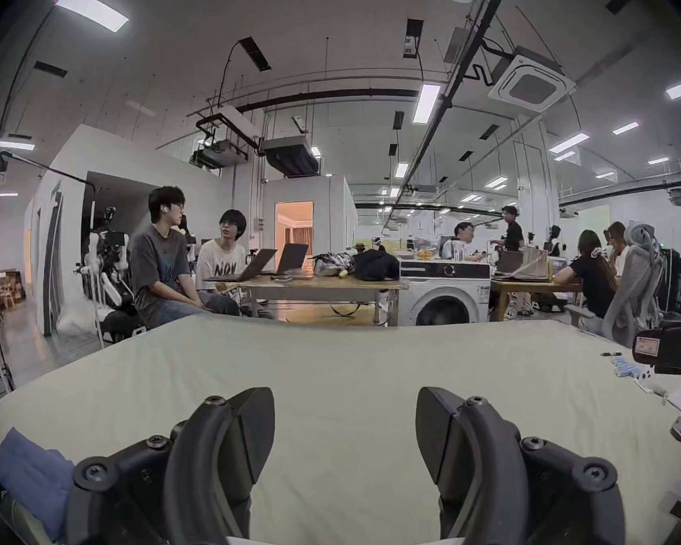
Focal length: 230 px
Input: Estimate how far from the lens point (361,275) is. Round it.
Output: 128 cm, roughly.
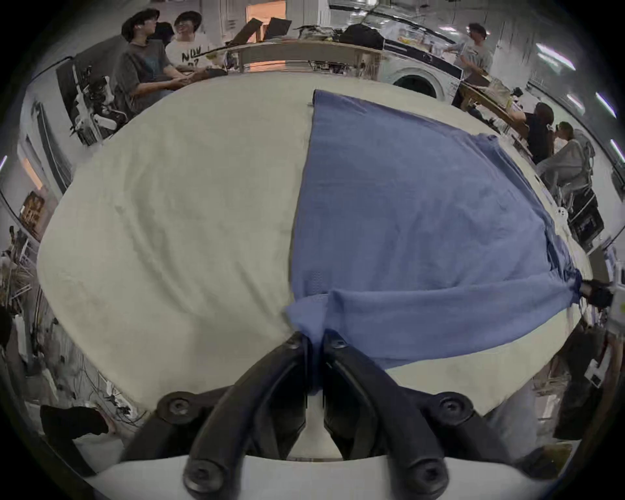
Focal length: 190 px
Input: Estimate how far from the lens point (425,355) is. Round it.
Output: 13 cm, roughly.
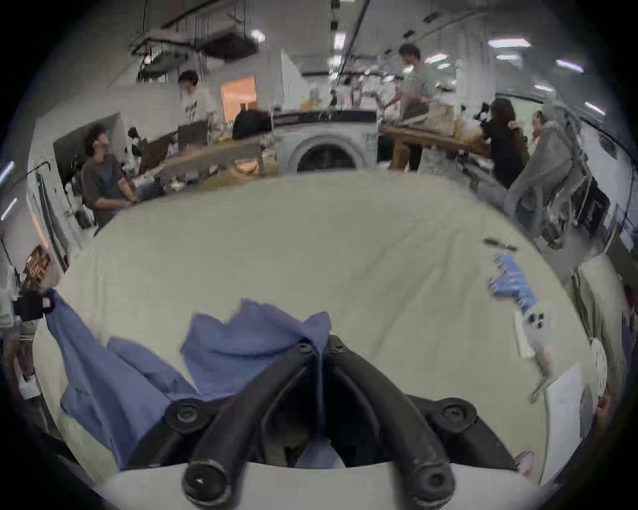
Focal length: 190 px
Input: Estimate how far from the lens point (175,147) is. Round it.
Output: 95 cm, roughly.
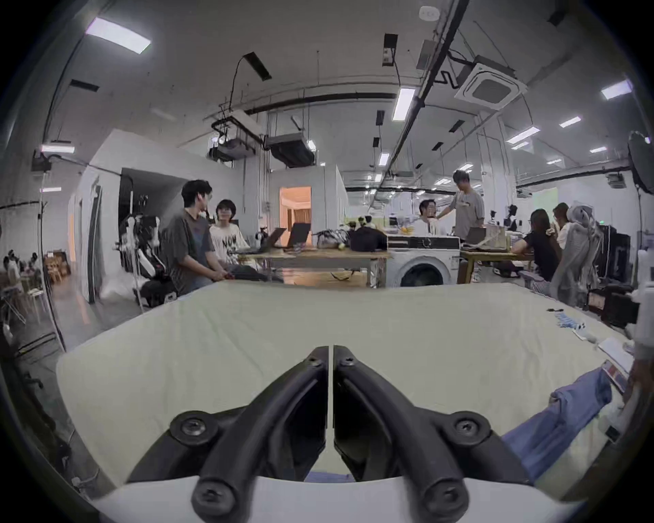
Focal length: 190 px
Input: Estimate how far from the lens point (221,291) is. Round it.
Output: 89 cm, roughly.
